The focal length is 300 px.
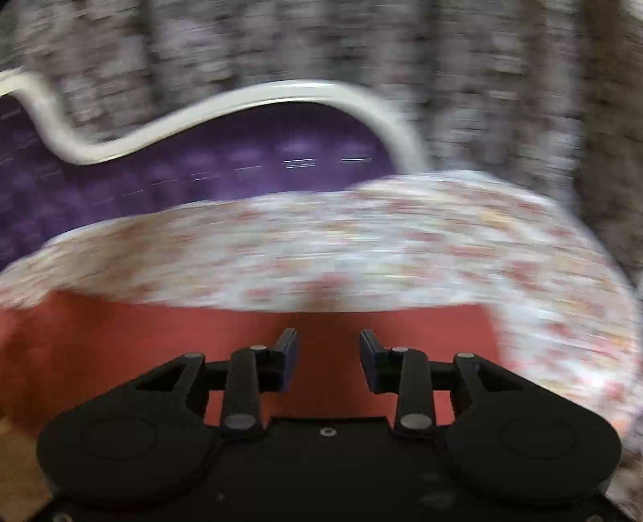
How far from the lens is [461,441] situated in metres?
0.046

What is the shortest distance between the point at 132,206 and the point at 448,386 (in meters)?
0.707

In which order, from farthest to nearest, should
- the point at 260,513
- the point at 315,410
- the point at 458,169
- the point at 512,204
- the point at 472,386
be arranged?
1. the point at 458,169
2. the point at 512,204
3. the point at 315,410
4. the point at 472,386
5. the point at 260,513

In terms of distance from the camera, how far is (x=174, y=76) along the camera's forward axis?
453mm

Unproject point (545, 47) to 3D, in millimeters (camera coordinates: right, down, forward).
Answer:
(390, -386, 328)

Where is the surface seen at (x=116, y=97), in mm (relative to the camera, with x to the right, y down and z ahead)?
(-534, -408, 522)

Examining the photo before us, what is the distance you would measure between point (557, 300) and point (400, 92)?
1.463 feet

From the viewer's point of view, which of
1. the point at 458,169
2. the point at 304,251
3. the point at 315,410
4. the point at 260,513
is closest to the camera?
the point at 260,513

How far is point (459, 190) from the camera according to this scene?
49.2cm

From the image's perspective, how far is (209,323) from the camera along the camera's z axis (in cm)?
30.3

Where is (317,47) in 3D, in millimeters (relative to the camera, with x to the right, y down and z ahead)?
(-23, -391, 450)

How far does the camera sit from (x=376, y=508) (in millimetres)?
34

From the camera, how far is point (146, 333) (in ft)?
0.949

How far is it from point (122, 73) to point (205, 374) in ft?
2.281

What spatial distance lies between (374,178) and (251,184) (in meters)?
0.231

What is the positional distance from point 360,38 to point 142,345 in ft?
2.063

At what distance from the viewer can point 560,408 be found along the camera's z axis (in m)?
0.048

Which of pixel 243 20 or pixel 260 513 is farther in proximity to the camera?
pixel 243 20

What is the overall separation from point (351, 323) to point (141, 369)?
227 millimetres

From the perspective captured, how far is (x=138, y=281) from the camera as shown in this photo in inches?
14.75

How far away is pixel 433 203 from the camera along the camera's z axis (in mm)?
463

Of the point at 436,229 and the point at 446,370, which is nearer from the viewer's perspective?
the point at 446,370

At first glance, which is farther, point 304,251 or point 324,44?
point 324,44
